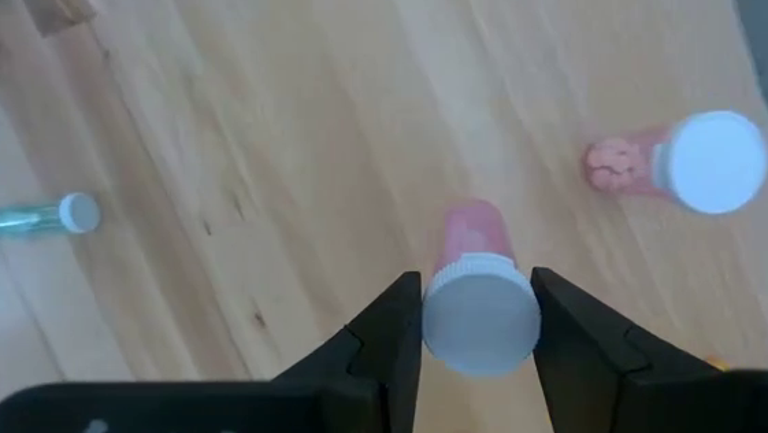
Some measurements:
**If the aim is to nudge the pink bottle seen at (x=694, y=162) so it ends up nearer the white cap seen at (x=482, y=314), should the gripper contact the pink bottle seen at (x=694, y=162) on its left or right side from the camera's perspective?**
right

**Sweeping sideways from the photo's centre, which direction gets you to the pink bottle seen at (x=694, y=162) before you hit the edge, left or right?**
right

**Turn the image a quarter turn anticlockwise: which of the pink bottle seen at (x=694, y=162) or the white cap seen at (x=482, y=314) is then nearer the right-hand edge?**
the white cap

